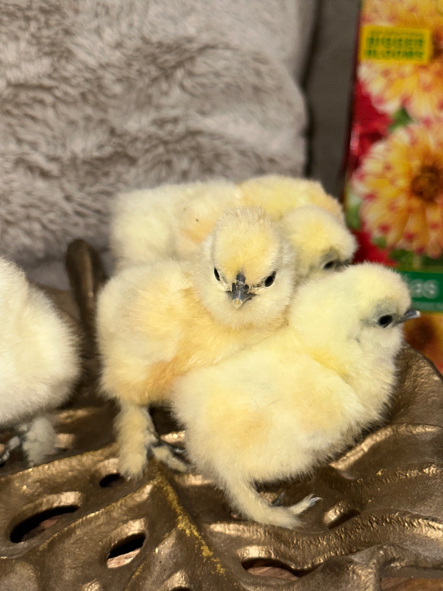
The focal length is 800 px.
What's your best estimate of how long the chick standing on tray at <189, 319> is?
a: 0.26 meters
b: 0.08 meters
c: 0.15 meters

b: 0.08 meters

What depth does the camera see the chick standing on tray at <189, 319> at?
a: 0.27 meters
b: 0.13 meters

a: 0.27 meters

